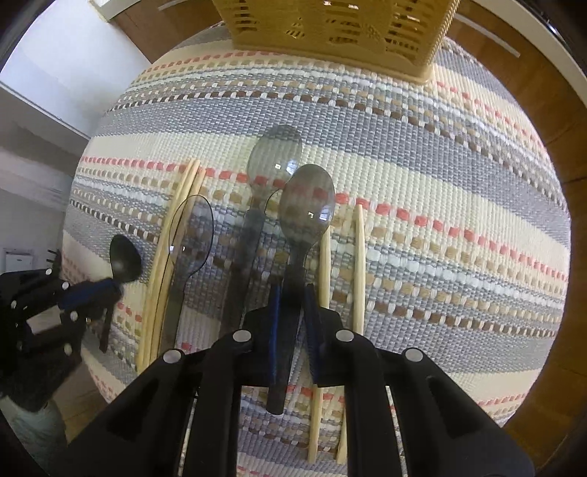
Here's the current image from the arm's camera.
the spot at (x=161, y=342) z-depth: 13.9 cm
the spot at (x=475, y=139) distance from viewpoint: 11.9 cm
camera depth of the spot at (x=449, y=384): 4.7 cm
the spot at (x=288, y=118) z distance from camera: 14.1 cm
